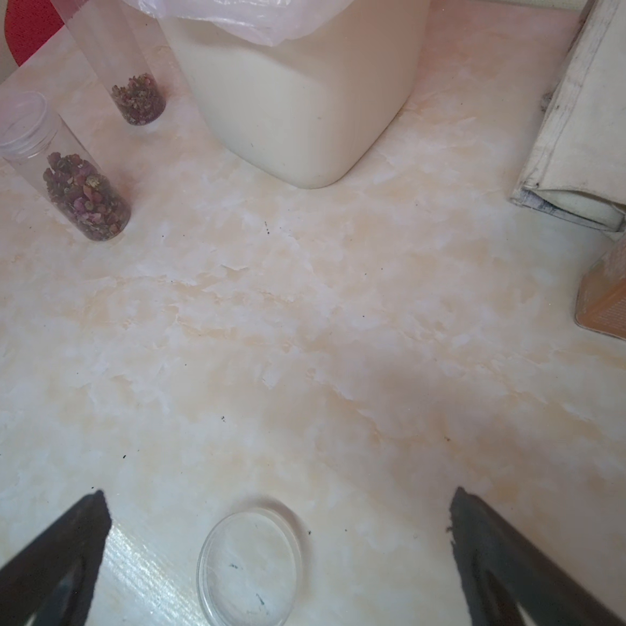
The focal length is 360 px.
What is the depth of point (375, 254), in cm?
30.8
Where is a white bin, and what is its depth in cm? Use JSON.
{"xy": [300, 101], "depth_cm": 25.9}
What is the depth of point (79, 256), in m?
0.372
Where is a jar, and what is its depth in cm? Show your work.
Location: (28, 133)
Opposite edges: (36, 189), (82, 146)
Size in pixels = sqrt((82 - 36)**2 + (189 - 146)**2) = 63 px
Physical size ~ 5.2 cm
Distance from the camera = focal length * physical size / size in pixels = 360 * 5.2 / 63 = 29.7 cm
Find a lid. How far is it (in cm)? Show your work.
Location: (250, 561)
Opposite edges: (197, 571), (300, 578)
Size in pixels = sqrt((300 - 197)**2 + (578 - 571)**2) = 103 px
Physical size ~ 6.8 cm
Distance from the camera = focal length * physical size / size in pixels = 360 * 6.8 / 103 = 23.8 cm
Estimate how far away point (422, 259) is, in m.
0.298
